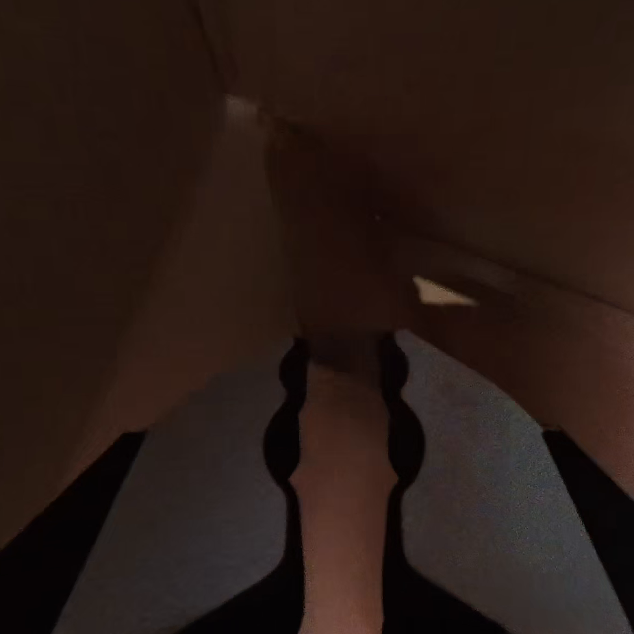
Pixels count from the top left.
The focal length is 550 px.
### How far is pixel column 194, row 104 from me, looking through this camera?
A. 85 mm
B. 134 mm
B. 134 mm

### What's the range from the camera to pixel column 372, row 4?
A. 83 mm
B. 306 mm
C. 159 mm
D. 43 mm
A. 83 mm

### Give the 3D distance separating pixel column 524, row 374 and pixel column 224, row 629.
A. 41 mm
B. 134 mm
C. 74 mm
B. 134 mm

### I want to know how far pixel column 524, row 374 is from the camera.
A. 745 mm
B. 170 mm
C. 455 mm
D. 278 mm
B. 170 mm

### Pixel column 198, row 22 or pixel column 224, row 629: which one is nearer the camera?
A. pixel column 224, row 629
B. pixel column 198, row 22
A. pixel column 224, row 629

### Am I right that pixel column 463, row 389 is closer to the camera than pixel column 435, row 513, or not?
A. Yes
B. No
B. No

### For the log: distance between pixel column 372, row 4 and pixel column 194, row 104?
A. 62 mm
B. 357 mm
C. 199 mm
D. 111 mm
A. 62 mm

